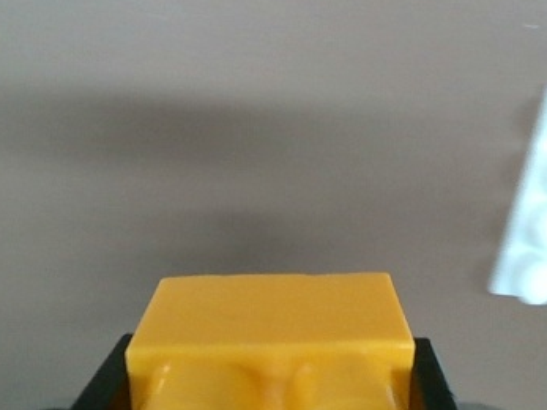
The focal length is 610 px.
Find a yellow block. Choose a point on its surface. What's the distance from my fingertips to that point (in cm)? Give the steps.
Where the fingertips would meet: pixel (277, 364), depth ~ 16.4 cm
Yellow block: pixel (256, 371), depth ~ 13.2 cm
Forward = object depth - fingertip depth = 13.2 - 16.4 = -3.2 cm
Right of the fingertips ~ -0.3 cm
Down from the fingertips ~ -1.1 cm
Straight-line distance = sqrt(forward**2 + right**2 + down**2) = sqrt((-3.2)**2 + (-0.3)**2 + (-1.1)**2) = 3.4 cm
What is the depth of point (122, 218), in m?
0.299
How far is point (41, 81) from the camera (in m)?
0.276
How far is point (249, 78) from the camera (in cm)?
30.0
